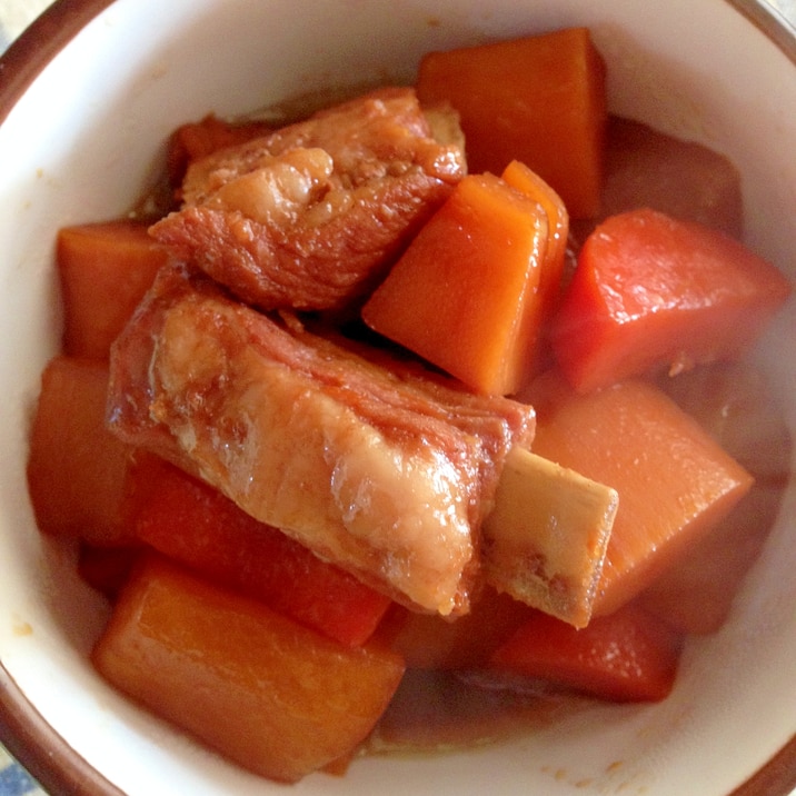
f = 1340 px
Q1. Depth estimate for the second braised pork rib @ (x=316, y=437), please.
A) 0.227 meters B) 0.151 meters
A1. B

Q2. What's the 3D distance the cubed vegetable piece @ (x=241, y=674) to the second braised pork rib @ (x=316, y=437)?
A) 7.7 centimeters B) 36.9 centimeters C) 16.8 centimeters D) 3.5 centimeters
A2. D

